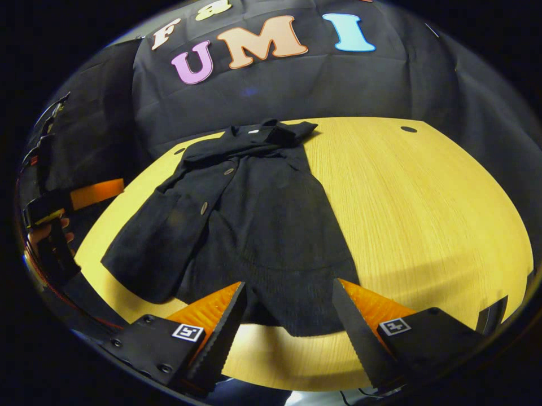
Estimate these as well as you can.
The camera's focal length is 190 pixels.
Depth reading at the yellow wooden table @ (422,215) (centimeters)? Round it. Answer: 17 cm
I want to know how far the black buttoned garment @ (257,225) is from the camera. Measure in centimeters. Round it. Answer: 23 cm
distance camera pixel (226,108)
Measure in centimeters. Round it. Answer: 77 cm
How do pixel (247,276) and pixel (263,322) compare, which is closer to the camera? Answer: Pixel (263,322)
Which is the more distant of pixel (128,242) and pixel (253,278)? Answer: Pixel (128,242)
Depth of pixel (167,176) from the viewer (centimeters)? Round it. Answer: 45 cm
